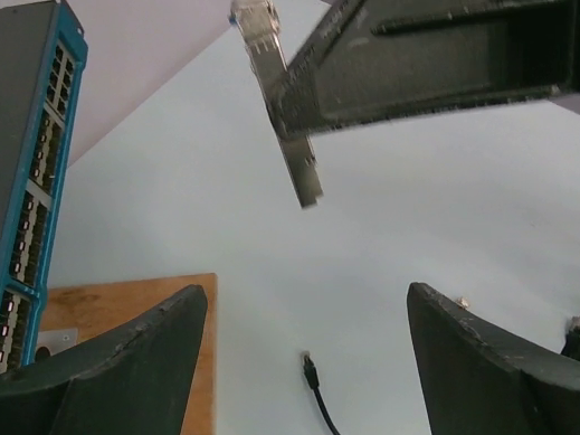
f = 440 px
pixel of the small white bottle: not visible
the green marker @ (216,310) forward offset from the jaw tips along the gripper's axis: not in this picture
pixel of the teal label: no teal label in view
plug visible: yes
